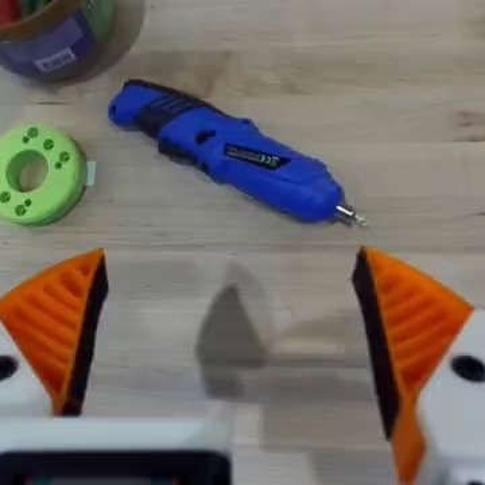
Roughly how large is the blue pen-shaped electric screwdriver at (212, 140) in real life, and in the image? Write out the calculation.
Real size ≈ 21.3 cm
Opposite edges: (119, 94), (355, 212)
Apparent size = √((355 - 119)² + (212 - 94)²) = 264 px
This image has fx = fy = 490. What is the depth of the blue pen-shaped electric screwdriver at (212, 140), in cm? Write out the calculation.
Distance = focal length · real size / apparent size = 490 · 21.3 / 264 = 39.5 cm
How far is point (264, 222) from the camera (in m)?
0.405
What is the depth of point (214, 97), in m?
0.433
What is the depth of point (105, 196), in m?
0.427
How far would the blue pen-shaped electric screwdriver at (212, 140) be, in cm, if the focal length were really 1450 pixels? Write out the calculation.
Distance = focal length · real size / apparent size = 1450 · 21.3 / 264 = 117.0 cm
